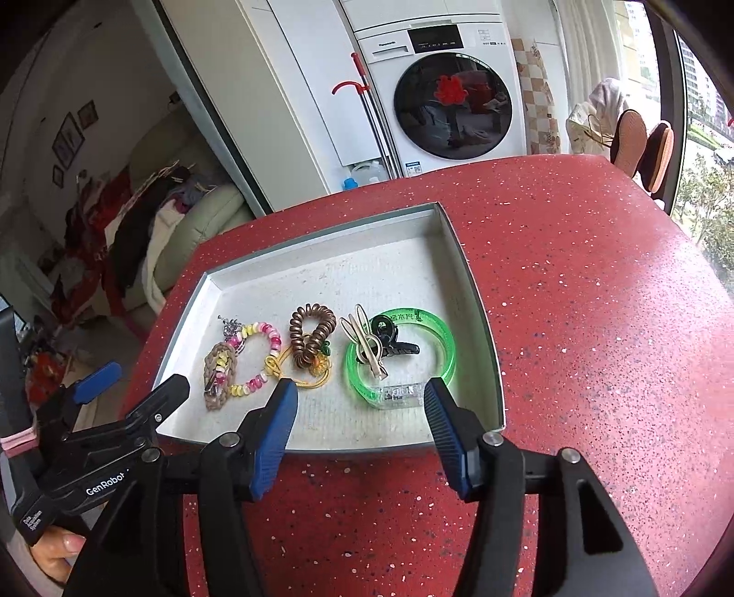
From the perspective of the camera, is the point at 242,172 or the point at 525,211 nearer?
the point at 525,211

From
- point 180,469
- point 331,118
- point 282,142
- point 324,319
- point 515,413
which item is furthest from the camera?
point 331,118

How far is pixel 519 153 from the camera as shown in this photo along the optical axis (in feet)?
3.164

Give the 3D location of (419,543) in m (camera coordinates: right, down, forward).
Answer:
(0.033, 0.128, 0.116)

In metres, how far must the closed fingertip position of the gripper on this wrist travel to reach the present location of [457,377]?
0.076

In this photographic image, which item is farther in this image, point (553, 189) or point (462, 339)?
point (553, 189)

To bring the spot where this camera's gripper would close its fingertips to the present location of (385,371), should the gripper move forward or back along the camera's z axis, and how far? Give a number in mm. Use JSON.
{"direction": "forward", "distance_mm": 50}

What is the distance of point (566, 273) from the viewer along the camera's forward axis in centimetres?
18.9

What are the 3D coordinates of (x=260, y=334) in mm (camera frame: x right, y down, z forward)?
(-93, 20, 255)

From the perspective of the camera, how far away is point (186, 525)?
0.151 m

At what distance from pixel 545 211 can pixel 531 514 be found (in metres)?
0.281

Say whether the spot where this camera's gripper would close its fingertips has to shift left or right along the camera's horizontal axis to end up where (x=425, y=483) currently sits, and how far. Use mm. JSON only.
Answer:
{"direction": "right", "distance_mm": 37}

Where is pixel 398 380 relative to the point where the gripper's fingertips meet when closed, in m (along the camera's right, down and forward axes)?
(0.025, 0.008, 0.055)

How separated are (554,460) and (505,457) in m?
0.020

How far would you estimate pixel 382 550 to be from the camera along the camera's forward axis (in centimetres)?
11.9

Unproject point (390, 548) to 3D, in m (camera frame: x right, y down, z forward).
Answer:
(0.018, 0.134, 0.119)

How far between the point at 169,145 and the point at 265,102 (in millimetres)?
819

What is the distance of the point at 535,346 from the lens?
6.56 inches

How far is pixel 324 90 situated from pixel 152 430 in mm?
1261

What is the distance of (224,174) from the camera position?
106.3cm

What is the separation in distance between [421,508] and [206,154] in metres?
1.485

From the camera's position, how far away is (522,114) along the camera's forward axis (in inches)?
32.10

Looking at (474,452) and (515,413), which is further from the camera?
(515,413)

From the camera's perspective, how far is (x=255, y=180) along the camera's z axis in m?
0.965

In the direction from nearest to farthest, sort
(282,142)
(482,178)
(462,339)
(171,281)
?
1. (462,339)
2. (482,178)
3. (282,142)
4. (171,281)

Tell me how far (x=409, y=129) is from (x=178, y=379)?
1.193m

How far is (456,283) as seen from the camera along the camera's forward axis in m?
0.218
